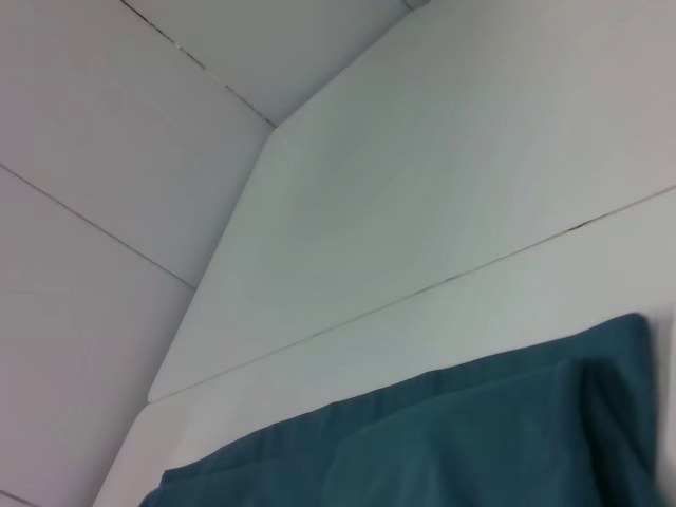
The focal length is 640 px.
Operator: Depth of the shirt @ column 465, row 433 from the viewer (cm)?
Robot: I'd estimate 38.0 cm.
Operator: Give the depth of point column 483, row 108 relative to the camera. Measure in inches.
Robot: Depth: 24.2 in.
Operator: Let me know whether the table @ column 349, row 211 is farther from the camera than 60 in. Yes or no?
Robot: No.
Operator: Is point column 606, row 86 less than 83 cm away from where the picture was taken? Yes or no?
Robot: Yes.
